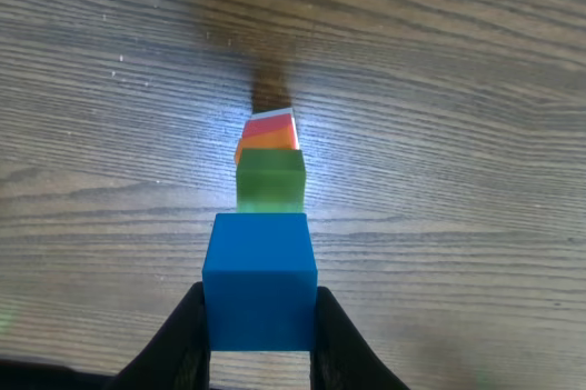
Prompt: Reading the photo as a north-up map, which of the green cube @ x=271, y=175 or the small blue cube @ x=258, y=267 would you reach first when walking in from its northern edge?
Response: the green cube

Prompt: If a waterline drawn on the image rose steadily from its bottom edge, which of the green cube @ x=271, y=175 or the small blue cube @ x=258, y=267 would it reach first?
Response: the small blue cube

